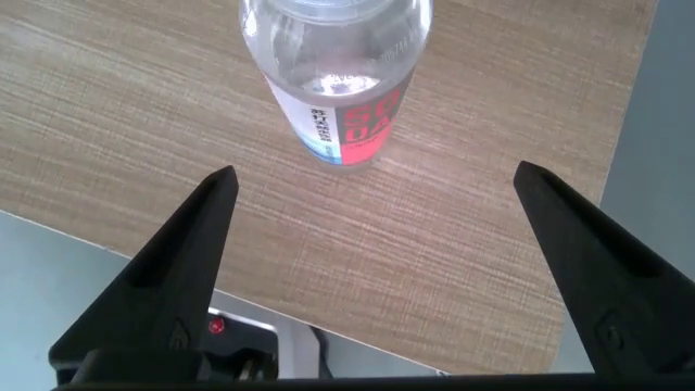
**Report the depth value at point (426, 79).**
That's 266 millimetres.

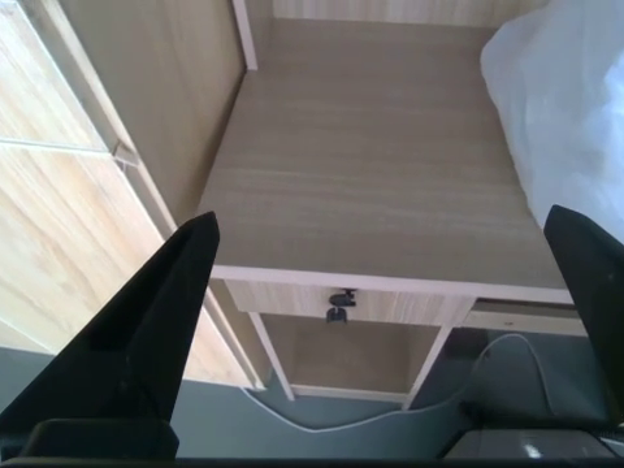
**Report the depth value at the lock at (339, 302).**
That's 471 millimetres.

